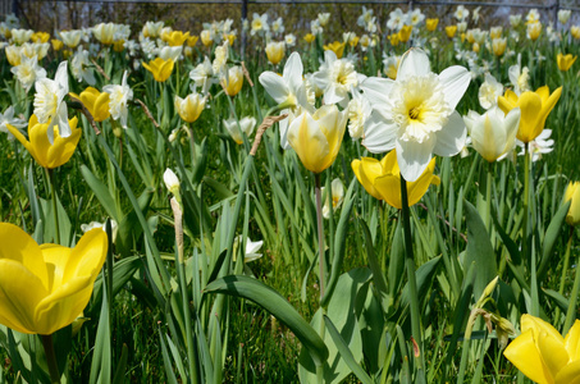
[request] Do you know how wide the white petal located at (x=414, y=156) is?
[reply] 3.1 cm
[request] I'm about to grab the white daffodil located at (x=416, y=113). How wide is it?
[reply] 9.2 cm
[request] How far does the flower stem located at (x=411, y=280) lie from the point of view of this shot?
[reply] 76.1 cm
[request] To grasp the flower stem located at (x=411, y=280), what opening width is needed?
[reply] 0.7 cm
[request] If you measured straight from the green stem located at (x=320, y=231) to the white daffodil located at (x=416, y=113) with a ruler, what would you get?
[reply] 20.0 cm
